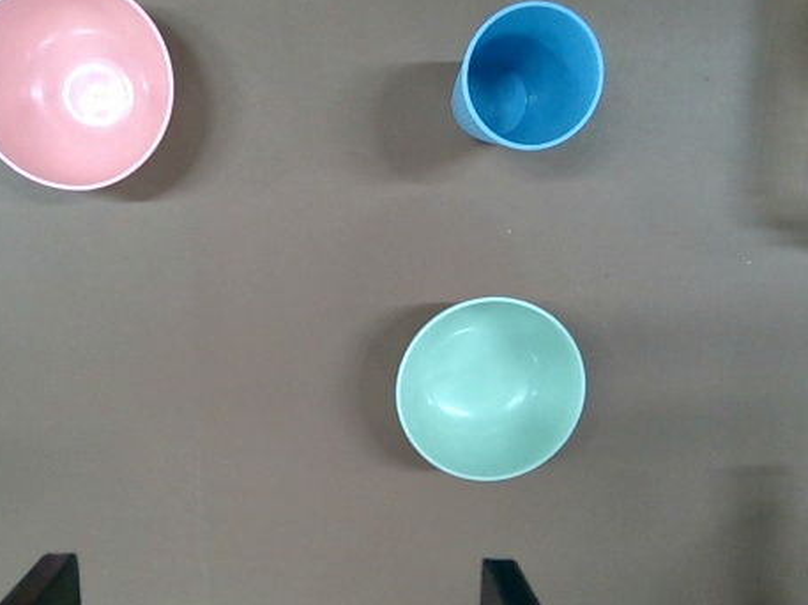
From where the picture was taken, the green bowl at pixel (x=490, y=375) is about 54 cm away.
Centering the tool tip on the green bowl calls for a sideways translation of 14 cm to the right.
